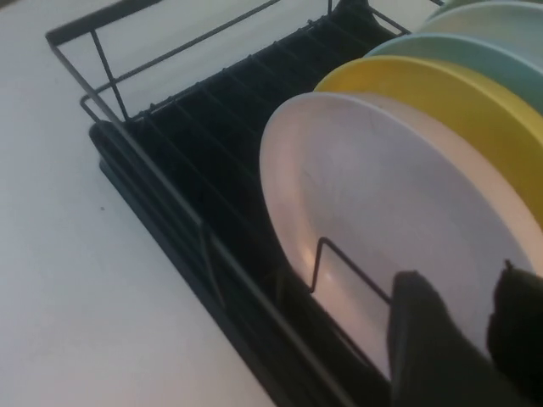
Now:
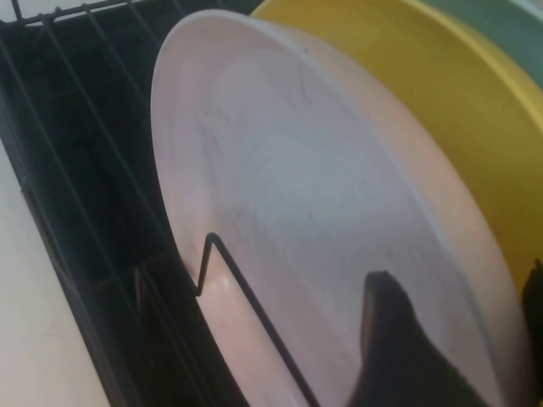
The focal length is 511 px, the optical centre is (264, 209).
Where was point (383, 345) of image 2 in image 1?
on the gripper
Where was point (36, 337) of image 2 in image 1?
[192, 350]
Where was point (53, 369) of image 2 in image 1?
[210, 371]
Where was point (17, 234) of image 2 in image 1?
[157, 278]
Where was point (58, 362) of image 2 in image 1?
[212, 366]
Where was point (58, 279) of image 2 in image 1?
[196, 305]
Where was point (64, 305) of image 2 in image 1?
[206, 324]
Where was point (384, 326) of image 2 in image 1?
on the gripper
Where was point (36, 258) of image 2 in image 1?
[176, 293]
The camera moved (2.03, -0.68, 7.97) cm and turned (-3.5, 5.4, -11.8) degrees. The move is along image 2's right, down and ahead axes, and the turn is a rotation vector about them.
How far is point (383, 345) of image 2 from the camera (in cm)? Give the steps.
Same point in image 1: it moves with the camera, so can't triangulate
Depth ≈ 8.1 cm
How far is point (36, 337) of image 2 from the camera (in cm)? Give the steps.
Same point in image 1: (192, 350)
Lens distortion: small
Without the rotation = (192, 350) rotated by (3.5, -5.4, 11.8) degrees = (119, 297)
Shift in x = 119 - 36 = 83 px
Pixels from centre = 119 - 264 = -145 px
Depth = (focal length · move right - pixels from centre · move ahead) / shift = (511 · 2.03 - (-145) · 7.97) / 83 = (1037.33 - (-1155.65)) / 83 = 2192.98 / 83 = 26.4 cm
